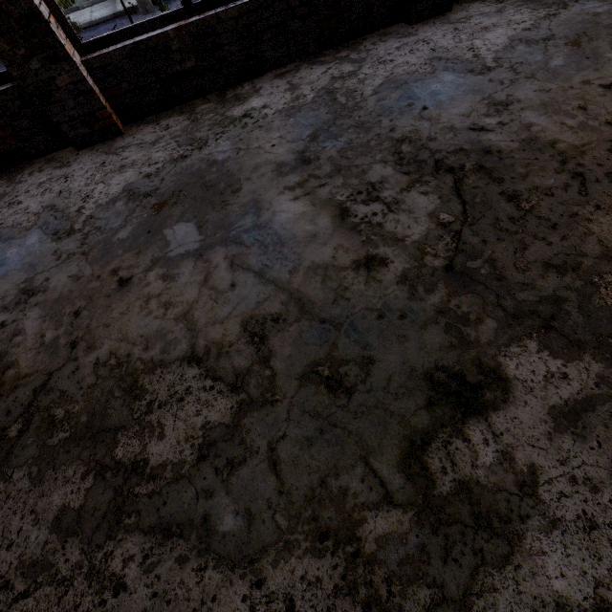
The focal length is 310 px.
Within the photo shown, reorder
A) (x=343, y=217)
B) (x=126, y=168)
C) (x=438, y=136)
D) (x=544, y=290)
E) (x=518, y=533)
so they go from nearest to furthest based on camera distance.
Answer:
(x=518, y=533) < (x=544, y=290) < (x=343, y=217) < (x=438, y=136) < (x=126, y=168)

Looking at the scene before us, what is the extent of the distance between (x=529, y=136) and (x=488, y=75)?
1.09 meters

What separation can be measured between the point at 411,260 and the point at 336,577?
1.79m

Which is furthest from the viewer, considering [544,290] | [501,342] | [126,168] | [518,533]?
[126,168]

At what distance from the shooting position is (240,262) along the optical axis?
236cm

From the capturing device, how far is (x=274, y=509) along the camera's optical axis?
4.91 ft

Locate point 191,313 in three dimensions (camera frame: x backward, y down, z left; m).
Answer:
(-2.19, 0.05, 0.82)

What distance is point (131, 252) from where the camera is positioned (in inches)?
104

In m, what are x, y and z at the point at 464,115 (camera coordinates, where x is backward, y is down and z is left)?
(-2.84, -1.77, -1.47)

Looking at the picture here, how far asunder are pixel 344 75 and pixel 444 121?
1515 millimetres

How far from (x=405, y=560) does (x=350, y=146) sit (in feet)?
9.94

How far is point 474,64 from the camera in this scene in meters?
3.25

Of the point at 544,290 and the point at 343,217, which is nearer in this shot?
the point at 544,290

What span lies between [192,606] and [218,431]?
73cm

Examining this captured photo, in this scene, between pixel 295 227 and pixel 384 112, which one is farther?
pixel 384 112

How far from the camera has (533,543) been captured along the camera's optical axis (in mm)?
1282

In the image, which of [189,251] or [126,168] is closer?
[189,251]

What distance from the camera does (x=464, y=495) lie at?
1.40 m

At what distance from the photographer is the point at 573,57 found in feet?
9.89

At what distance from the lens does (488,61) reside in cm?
324

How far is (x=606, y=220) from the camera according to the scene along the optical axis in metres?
2.02

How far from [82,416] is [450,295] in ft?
7.98

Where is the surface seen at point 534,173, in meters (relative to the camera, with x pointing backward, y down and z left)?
(-2.33, -1.01, -1.74)
